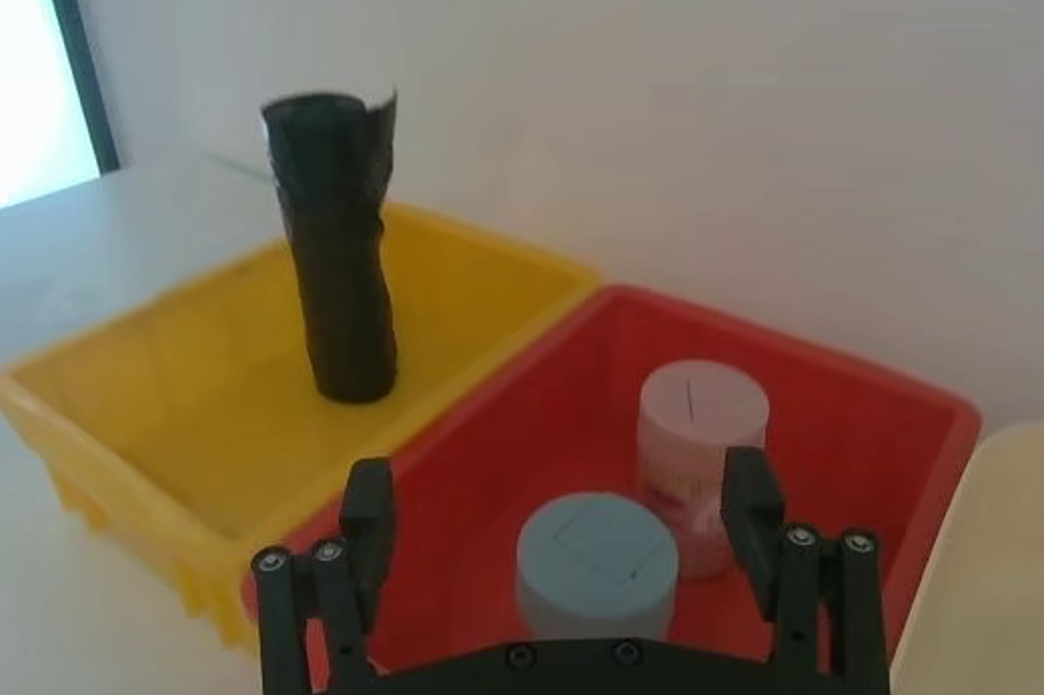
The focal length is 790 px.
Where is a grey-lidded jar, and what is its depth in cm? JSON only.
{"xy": [600, 557], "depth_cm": 24.8}
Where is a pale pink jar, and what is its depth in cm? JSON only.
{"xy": [702, 429], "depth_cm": 30.1}
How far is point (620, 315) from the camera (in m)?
0.405
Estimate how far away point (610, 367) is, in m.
0.417
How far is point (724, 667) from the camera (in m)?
0.110
